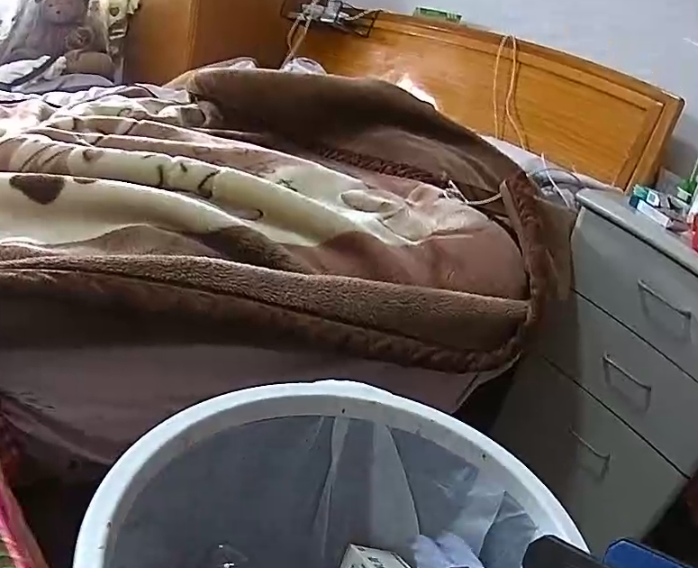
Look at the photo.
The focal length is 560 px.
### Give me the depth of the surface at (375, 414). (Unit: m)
0.307

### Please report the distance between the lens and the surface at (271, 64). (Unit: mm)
1979

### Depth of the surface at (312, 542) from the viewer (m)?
0.306

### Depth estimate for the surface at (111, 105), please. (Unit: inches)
40.2

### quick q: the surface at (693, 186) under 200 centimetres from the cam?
Yes.

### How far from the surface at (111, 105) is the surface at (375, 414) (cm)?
97.3

